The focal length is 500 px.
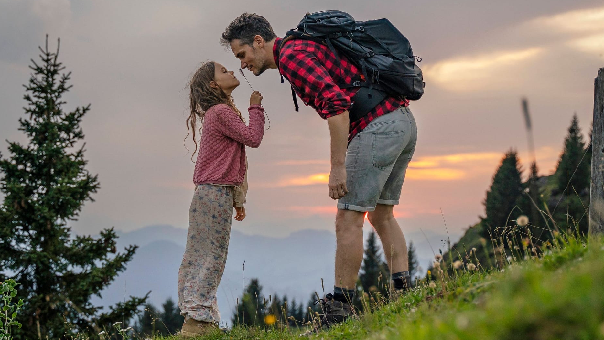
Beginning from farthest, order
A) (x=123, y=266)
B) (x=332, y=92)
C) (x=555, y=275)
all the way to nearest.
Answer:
(x=123, y=266) → (x=332, y=92) → (x=555, y=275)

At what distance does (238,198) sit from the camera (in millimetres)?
5492

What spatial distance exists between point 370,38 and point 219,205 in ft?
7.49

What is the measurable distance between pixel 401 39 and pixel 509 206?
141 ft

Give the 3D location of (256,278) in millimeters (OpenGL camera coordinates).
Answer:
(-4914, -11762, -53963)

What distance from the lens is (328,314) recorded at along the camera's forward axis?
447 centimetres

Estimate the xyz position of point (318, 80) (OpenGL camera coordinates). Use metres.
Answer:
(0.14, 0.76, -4.23)

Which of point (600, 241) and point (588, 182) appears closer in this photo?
point (600, 241)

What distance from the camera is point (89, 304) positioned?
57.4 feet

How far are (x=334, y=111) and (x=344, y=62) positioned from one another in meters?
0.63

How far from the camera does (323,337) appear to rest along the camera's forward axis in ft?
12.9

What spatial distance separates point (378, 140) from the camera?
432 centimetres

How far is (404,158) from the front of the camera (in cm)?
476

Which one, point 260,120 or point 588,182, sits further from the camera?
point 588,182

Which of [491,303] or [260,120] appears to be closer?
[491,303]

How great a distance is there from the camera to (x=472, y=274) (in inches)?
175

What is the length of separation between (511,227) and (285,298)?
233 centimetres

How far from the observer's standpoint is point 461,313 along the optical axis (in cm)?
221

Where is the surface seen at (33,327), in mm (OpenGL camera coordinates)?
(-8790, -5141, -16306)

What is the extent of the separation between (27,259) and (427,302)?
17507mm

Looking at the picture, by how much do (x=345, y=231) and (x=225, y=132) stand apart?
1738 millimetres

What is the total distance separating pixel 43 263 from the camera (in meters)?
17.6

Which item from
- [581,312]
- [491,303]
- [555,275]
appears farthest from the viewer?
[555,275]
